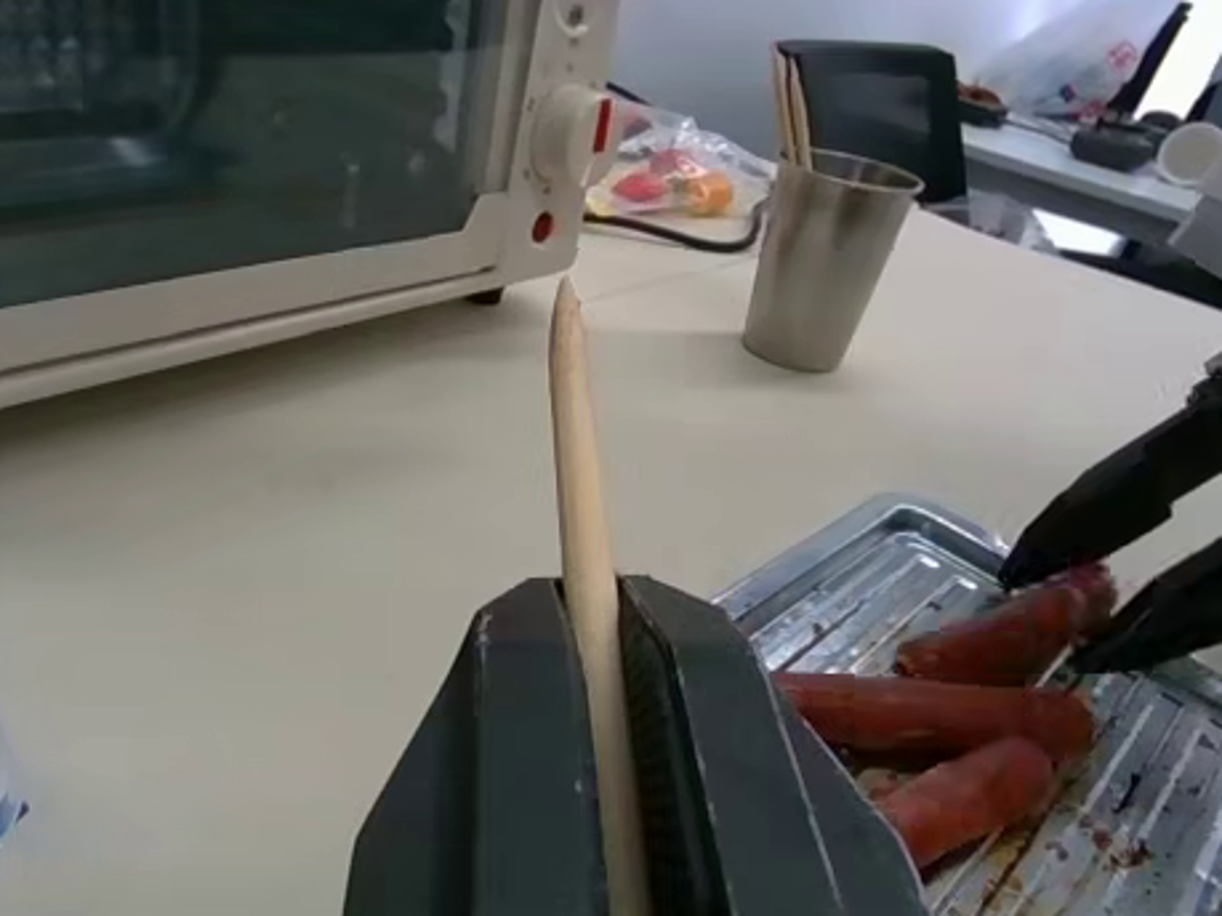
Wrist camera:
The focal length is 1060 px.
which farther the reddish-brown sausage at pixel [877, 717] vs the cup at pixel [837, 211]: cup
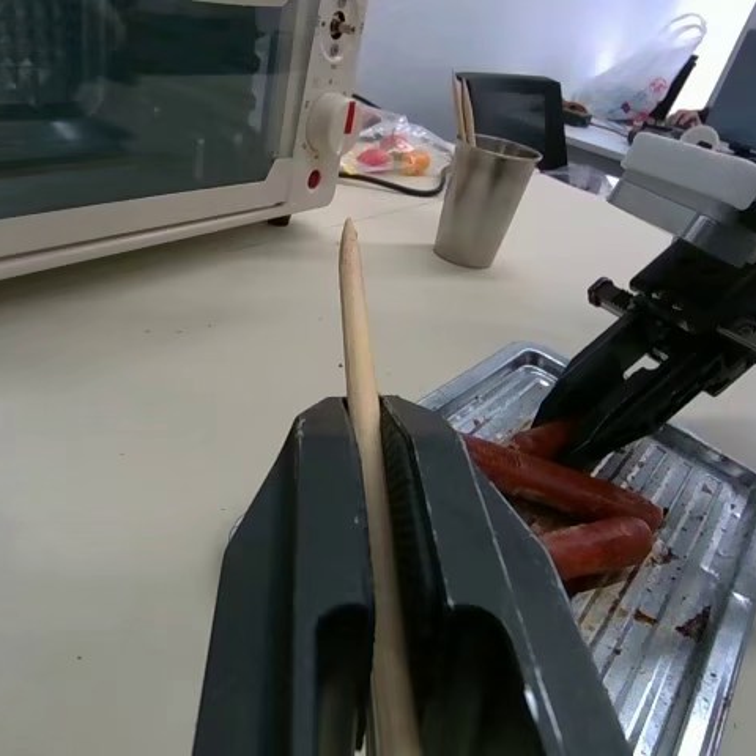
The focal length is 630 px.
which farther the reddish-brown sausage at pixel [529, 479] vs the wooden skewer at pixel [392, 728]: reddish-brown sausage
